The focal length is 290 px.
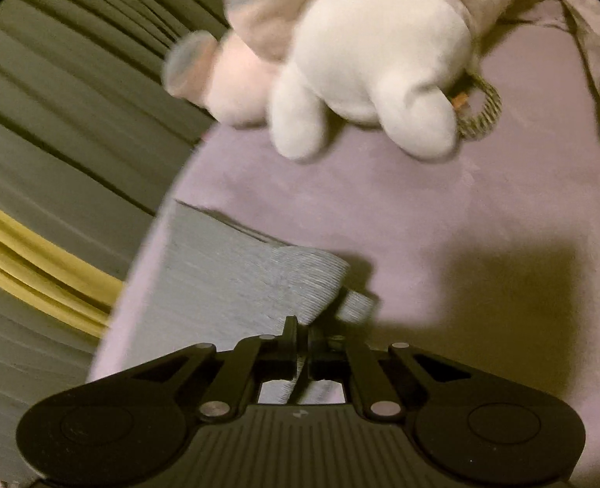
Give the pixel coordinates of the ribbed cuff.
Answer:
[307, 280]

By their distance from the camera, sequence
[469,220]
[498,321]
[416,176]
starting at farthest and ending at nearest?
[416,176] → [469,220] → [498,321]

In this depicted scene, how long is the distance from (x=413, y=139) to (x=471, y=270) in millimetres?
104

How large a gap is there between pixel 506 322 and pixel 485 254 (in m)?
0.05

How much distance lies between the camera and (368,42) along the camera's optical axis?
0.17 m

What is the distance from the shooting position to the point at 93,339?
107.1 centimetres

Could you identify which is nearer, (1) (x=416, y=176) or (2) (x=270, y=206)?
(1) (x=416, y=176)

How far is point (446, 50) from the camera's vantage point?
15.9 centimetres

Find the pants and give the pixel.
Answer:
[226, 287]

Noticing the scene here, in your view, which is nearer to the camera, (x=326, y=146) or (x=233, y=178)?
(x=326, y=146)

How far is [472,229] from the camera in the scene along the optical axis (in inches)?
6.72

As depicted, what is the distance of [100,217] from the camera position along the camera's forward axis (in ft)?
3.35

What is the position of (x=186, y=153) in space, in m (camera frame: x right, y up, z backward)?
(-0.535, 0.435, -1.253)

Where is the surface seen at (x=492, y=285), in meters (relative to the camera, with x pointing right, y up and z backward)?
(0.117, -0.024, -0.147)

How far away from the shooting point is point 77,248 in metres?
0.96

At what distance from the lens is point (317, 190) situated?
0.28m

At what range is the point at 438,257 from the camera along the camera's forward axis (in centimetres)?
17.8

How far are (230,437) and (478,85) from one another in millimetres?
317

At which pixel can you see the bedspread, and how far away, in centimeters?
[451,211], 18.7 centimeters

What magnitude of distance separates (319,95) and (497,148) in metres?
0.17
